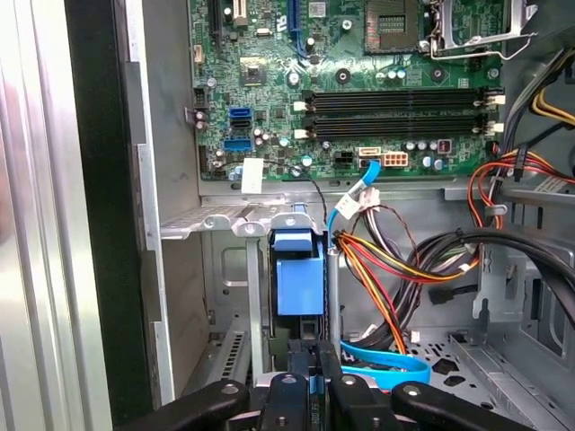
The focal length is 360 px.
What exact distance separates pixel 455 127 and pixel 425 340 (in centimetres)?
19.2

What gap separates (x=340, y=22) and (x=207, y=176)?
162 mm

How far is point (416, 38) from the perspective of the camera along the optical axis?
0.912 feet

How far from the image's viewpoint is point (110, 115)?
138 mm

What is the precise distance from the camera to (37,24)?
0.976 ft

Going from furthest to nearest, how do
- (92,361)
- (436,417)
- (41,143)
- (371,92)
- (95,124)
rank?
(92,361) > (41,143) > (371,92) > (95,124) > (436,417)

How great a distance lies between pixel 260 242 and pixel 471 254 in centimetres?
18.6

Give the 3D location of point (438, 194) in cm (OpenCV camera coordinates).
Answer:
(13.1, -2.2, 30.7)

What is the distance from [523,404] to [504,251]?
10.2cm

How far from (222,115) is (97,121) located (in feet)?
0.53

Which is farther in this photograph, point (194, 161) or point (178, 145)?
point (194, 161)

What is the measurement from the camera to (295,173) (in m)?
0.29

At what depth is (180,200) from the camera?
26.0 centimetres

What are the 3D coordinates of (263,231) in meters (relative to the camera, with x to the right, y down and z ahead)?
(-0.011, 0.005, 0.158)

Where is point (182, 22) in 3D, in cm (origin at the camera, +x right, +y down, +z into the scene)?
(-8.1, -15.3, 27.3)

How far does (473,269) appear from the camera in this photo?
314 millimetres

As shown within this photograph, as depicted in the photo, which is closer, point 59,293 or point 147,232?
point 147,232

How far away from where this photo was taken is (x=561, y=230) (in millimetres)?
224

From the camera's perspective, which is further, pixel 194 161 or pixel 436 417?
pixel 194 161

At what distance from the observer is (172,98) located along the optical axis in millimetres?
249

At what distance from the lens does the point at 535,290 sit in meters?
0.31

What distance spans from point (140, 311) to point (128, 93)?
0.09 meters

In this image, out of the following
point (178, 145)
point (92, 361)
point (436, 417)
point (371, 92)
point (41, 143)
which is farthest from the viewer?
point (92, 361)
